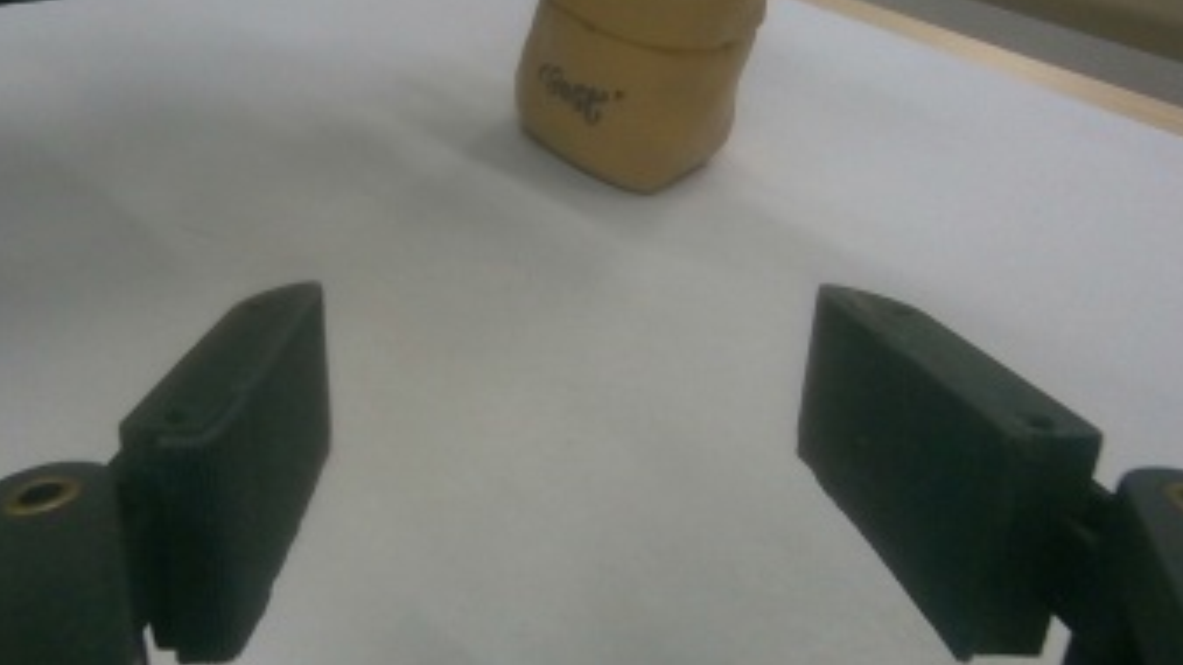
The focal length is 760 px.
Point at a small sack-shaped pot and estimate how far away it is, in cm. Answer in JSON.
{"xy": [635, 50], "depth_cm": 25.1}
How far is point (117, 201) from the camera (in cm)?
25.9
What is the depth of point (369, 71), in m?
0.34
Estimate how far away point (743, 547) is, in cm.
18.1
